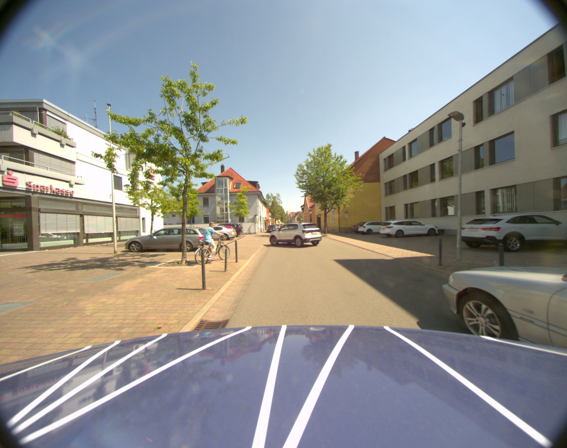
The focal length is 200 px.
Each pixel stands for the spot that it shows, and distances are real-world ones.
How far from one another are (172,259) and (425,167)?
74.5 feet

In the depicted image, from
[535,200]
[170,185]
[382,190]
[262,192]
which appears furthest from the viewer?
[262,192]

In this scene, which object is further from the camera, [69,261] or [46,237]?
[46,237]

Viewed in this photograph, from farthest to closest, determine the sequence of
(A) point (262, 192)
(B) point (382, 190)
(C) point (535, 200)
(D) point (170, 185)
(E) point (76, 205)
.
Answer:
(A) point (262, 192)
(B) point (382, 190)
(E) point (76, 205)
(C) point (535, 200)
(D) point (170, 185)

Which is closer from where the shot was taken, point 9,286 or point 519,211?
point 9,286

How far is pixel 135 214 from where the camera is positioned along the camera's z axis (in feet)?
65.7

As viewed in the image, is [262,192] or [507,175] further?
[262,192]

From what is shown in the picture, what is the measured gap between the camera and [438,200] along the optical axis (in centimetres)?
1793

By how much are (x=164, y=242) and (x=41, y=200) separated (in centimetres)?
827

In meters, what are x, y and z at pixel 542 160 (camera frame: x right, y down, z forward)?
(13.84, -3.51, 10.67)

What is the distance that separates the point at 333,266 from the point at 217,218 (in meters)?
29.2

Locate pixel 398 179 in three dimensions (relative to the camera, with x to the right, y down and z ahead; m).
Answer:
(13.62, -5.63, 23.85)

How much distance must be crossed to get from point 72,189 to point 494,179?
2854cm

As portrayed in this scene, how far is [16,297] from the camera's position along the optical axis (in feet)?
15.6

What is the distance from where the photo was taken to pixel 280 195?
4046 cm

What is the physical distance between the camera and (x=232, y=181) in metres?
36.4

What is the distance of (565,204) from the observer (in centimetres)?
1088

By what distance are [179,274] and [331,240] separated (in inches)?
565

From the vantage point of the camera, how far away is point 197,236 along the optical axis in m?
11.6

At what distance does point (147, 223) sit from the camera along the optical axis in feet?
70.5

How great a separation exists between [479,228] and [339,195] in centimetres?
2001

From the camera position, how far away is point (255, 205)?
3502 cm

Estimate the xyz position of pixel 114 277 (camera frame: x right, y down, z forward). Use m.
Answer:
(-5.61, 1.69, 6.55)
